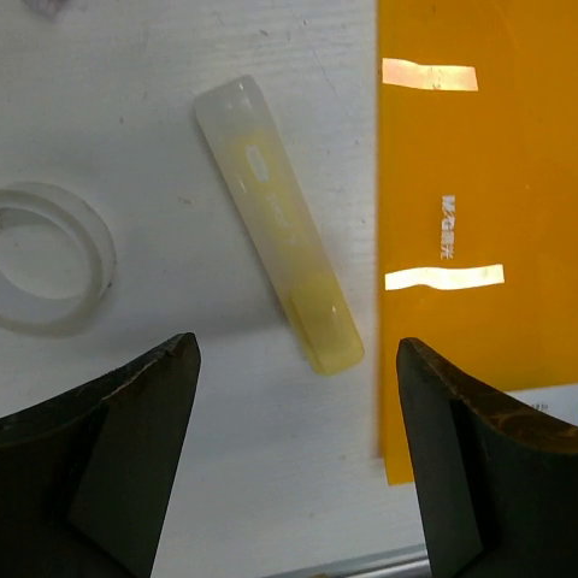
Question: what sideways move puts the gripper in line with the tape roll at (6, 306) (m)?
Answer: 0.103 metres left

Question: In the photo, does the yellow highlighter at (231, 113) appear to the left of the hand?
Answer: yes

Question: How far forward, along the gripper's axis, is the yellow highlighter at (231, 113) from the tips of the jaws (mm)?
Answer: 69 millimetres

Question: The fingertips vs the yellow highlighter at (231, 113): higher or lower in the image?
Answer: lower

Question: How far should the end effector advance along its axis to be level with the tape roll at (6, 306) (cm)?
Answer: 1.9 centimetres

